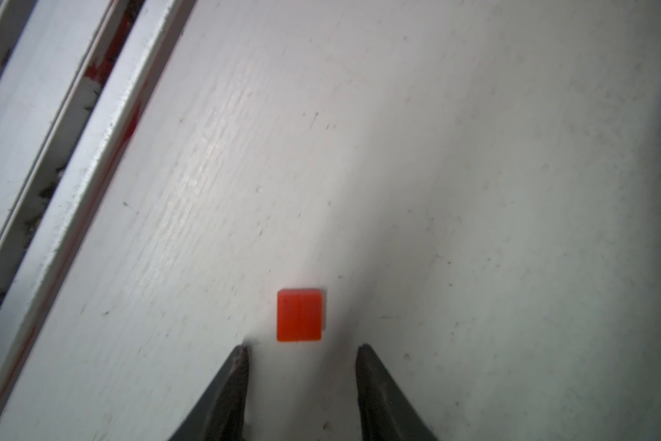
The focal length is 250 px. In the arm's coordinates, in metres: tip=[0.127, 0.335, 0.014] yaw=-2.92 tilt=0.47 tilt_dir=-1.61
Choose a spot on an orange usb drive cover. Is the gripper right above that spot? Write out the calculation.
Orange usb drive cover: at (298, 315)
Going straight down, the gripper lands at: (302, 351)
Error right in the image ~ -0.002 m
Error up in the image ~ 0.016 m
Image right, in the arm's axes = (cos(yaw), sin(yaw)) = (cos(-2.92), sin(-2.92)) = (-0.976, -0.220)
Image up, in the arm's axes = (-sin(yaw), cos(yaw)) = (0.220, -0.976)
Move = error right * image right + error up * image up = -0.002 * (-0.976, -0.220) + 0.016 * (0.220, -0.976) = (0.005, -0.015) m
New position = tip + move = (0.127, 0.335) + (0.005, -0.015) = (0.132, 0.320) m
Distance to move = sqrt(0.005**2 + (-0.015)**2) = 0.016 m
Lined up (within 0.02 m)? 0.016 < 0.02, so yes
